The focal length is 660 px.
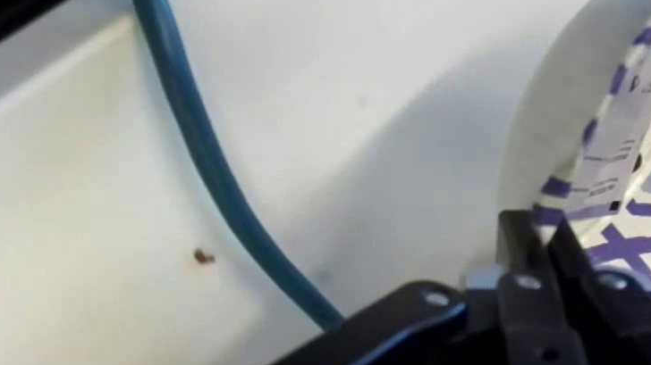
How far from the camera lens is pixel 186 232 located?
8.08 inches

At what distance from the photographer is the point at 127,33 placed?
17.5 centimetres

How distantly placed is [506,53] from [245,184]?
123 mm

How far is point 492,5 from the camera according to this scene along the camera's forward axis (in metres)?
0.248

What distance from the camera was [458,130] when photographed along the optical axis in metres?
0.262

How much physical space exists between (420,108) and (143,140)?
0.104 meters

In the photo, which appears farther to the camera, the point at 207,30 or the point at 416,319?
the point at 207,30

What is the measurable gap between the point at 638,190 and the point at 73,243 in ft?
0.590

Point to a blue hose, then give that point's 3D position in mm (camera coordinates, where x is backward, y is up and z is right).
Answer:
(190, 103), at (-179, 21, -35)

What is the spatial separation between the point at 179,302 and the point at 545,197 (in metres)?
0.120

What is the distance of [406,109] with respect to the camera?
0.240 metres

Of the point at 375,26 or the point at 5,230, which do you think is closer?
the point at 5,230

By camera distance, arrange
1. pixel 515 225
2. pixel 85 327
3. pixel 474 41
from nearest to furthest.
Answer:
1. pixel 515 225
2. pixel 85 327
3. pixel 474 41

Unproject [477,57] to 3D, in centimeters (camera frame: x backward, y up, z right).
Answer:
(-25.3, 4.9, 6.0)

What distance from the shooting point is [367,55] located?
223 millimetres

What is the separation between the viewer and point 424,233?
27.3 cm

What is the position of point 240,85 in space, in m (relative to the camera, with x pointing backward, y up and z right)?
(-0.199, 0.029, -0.025)

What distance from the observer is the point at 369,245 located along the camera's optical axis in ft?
0.839
